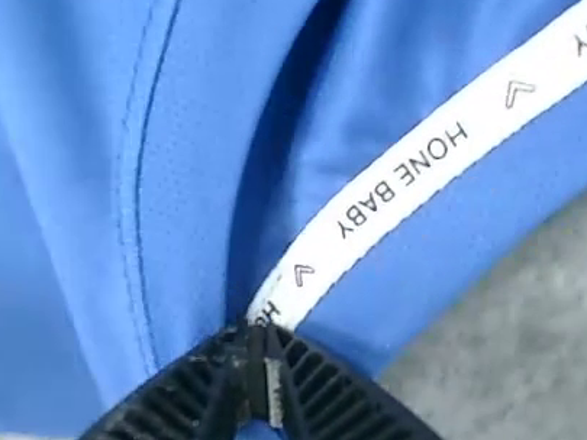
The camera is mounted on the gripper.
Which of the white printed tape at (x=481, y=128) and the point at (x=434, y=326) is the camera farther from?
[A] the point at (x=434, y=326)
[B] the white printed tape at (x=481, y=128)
[A]
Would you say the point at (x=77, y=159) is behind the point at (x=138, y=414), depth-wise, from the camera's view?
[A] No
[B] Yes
[B]
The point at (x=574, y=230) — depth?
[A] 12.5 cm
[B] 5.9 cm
[A]
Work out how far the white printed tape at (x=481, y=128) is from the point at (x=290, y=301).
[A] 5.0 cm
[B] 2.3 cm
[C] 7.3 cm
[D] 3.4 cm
[A]
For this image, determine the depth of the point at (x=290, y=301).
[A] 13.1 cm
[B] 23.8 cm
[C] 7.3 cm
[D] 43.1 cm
[A]
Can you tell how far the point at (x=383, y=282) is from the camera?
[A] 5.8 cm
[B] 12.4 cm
[B]
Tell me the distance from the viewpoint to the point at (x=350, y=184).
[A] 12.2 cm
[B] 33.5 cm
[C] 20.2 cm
[A]
